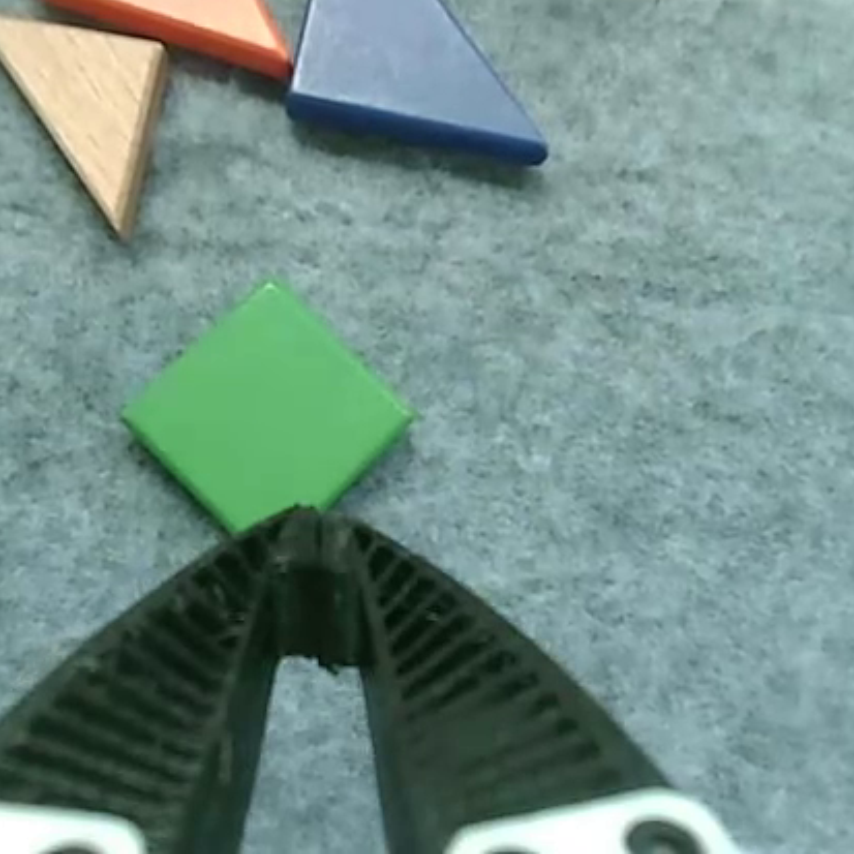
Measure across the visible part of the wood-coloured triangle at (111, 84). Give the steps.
Physical size ≈ 2.5 cm
Endpoints: (46, 129), (164, 49)
Apparent size = √((164 − 46)² + (129 − 49)²) = 143 px
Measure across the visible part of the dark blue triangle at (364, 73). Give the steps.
Physical size ≈ 3.4 cm
Endpoints: (301, 121), (450, 10)
Apparent size = √((450 − 301)² + (121 − 10)²) = 186 px
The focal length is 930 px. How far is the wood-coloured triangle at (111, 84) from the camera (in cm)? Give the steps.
Distance = focal length × physical size / apparent size = 930 × 2.5 / 143 = 16.3 cm
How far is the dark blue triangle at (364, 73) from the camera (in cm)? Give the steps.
Distance = focal length × physical size / apparent size = 930 × 3.4 / 186 = 17.0 cm
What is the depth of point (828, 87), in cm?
18.4
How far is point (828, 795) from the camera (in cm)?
16.3
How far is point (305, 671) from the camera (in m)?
0.160
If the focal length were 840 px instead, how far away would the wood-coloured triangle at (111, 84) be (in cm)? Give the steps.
Distance = focal length × physical size / apparent size = 840 × 2.5 / 143 = 14.7 cm
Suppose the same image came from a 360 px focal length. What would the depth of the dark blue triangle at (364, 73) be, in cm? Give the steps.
Distance = focal length × physical size / apparent size = 360 × 3.4 / 186 = 6.6 cm
